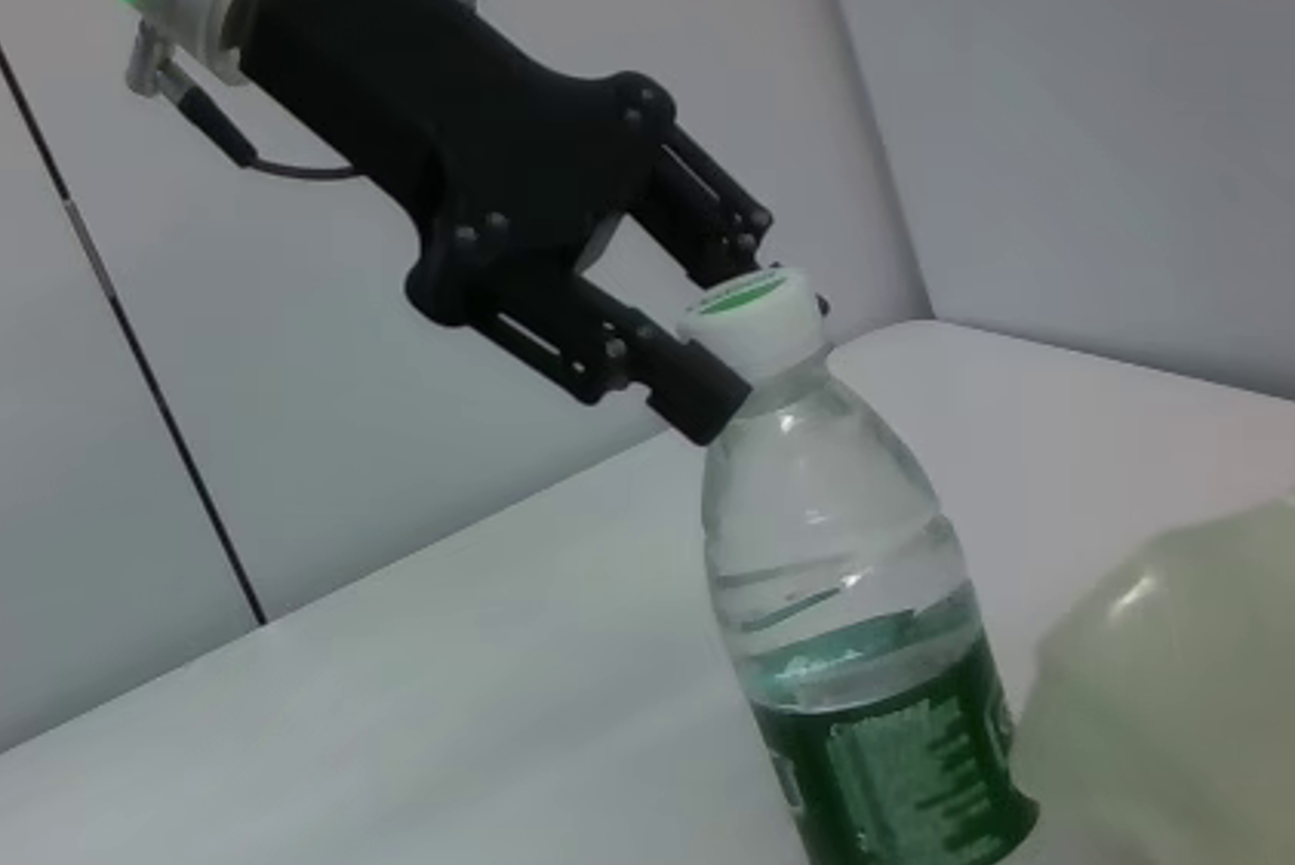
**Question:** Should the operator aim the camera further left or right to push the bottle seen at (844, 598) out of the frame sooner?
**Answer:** left

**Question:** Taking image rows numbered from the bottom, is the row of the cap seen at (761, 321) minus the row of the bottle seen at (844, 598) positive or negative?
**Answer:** positive

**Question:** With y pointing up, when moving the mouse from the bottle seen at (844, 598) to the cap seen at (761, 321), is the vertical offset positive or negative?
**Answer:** positive

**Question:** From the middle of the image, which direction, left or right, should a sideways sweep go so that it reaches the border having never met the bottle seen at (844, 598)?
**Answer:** left

